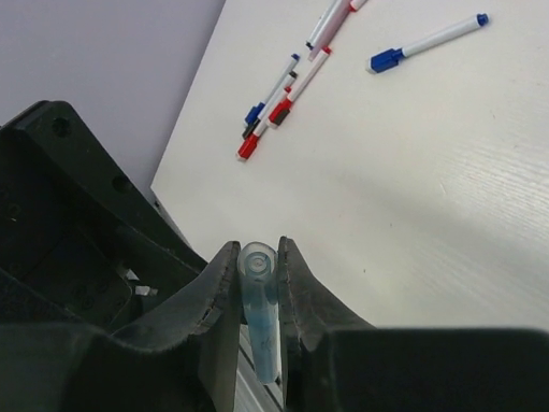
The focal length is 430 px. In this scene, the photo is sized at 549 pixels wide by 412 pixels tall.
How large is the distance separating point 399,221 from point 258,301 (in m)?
0.22

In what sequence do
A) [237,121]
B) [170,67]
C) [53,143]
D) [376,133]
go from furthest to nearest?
[170,67] > [237,121] > [376,133] > [53,143]

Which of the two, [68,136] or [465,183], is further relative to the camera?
[465,183]

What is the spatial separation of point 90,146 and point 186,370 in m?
0.14

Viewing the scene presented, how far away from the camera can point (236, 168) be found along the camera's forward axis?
21.60 inches

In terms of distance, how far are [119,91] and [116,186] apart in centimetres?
57.8

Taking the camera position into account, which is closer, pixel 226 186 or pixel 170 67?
pixel 226 186

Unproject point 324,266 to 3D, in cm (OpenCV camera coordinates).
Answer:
(4.6, 5.4, 38.6)

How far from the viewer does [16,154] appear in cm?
16.9

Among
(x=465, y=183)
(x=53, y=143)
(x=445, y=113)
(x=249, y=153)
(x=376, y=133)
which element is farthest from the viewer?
(x=249, y=153)

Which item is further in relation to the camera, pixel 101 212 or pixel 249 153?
pixel 249 153

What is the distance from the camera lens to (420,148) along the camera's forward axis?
0.33 meters

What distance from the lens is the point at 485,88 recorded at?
0.30m

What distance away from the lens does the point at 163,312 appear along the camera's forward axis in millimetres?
85

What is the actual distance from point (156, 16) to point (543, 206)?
2.047ft

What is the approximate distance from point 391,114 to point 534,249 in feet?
0.54

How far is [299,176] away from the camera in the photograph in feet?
1.46

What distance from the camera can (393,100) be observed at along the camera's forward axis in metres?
0.37

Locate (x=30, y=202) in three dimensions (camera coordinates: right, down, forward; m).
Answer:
(-0.101, -0.001, 0.174)

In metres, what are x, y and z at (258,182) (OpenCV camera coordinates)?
(-0.019, -0.028, 0.503)

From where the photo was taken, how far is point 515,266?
259 millimetres

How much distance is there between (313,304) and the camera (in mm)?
87

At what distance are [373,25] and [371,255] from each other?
22.7 cm
